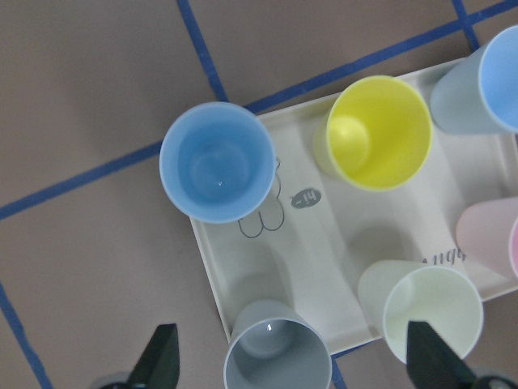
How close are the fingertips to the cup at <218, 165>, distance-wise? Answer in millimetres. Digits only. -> 186
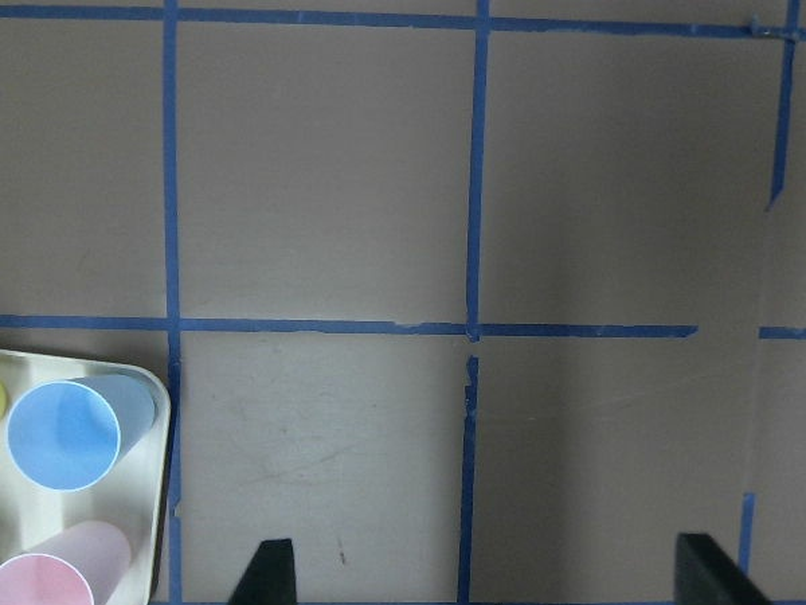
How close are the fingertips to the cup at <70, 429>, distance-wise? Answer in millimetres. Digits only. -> 421
